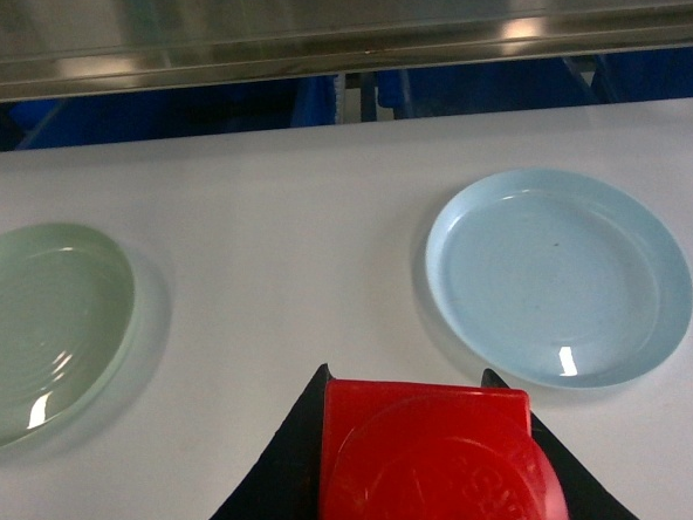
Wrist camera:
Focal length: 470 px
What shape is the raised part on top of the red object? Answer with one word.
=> Round
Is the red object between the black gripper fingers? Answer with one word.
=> Yes
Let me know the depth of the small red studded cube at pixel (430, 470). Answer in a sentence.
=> It's 0.060 metres away.
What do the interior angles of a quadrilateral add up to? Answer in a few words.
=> 360 degrees
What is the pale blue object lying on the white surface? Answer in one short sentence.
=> It is a plate.
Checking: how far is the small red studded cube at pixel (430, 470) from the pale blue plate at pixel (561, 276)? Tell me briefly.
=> 0.320 metres or so.
